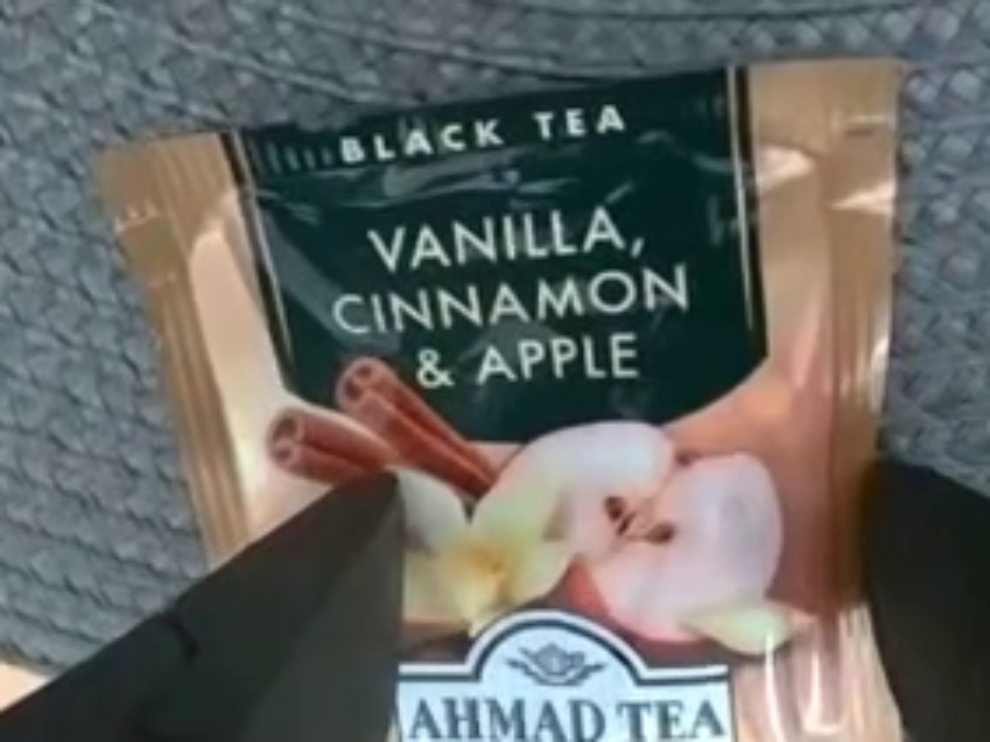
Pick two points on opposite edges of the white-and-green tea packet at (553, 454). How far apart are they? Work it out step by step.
Real size ≈ 6.3 cm
Opposite edges: (186, 462), (875, 447)
Size in the image = √((875 − 186)² + (462 − 447)²) = 689 px
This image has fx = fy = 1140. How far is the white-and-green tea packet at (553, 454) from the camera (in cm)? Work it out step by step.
Depth = focal length × real size / size in the image = 1140 × 6.3 / 689 = 10.4 cm
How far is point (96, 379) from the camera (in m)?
0.10
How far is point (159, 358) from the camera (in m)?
0.10
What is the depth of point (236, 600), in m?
0.08
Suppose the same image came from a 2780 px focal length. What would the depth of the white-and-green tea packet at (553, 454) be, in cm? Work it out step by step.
Depth = focal length × real size / size in the image = 2780 × 6.3 / 689 = 25.4 cm
